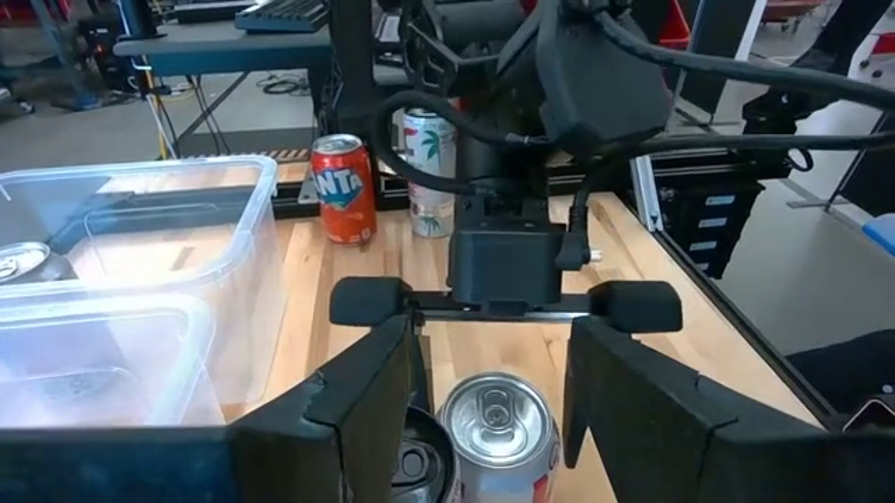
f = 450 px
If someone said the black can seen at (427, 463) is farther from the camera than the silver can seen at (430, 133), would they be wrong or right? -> Wrong.
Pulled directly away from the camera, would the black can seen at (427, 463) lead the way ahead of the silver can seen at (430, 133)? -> No.
